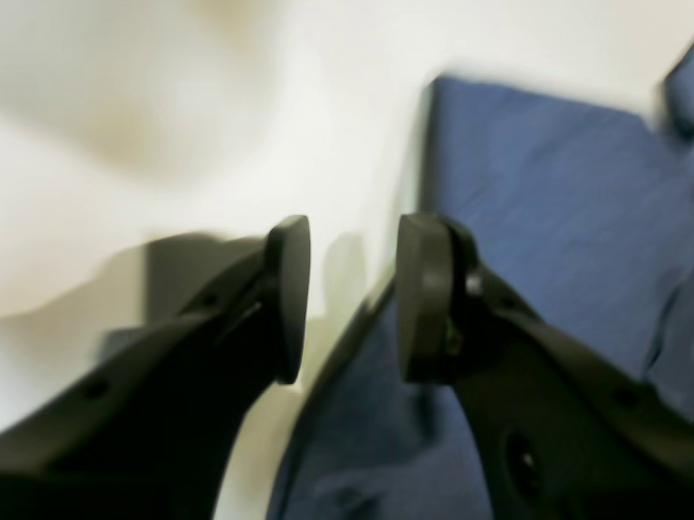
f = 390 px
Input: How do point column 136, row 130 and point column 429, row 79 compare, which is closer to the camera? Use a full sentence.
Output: Of point column 136, row 130 and point column 429, row 79, the camera is closer to point column 136, row 130.
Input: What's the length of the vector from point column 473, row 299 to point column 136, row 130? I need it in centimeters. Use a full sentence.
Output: The actual distance between point column 473, row 299 and point column 136, row 130 is close to 11.5 cm.
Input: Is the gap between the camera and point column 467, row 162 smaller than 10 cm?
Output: no
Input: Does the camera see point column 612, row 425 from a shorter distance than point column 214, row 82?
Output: yes
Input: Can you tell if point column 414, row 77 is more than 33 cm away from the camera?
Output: no
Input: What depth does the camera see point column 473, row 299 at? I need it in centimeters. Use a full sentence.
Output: In this image, the depth of point column 473, row 299 is roughly 8.4 cm.
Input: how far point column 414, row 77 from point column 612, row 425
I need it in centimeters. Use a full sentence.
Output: The estimated distance from point column 612, row 425 to point column 414, row 77 is 17.1 cm.
